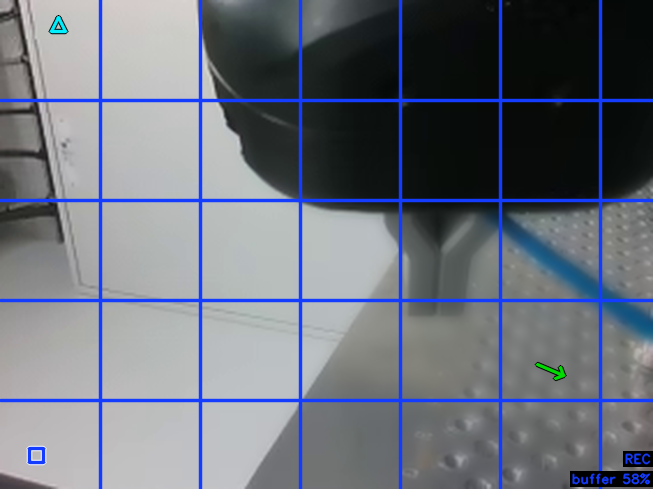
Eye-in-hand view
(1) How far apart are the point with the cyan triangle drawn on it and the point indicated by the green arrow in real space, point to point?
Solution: 4.6 ft
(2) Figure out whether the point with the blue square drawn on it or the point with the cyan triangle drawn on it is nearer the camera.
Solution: the point with the blue square drawn on it
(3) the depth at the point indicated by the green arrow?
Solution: 0.9 ft
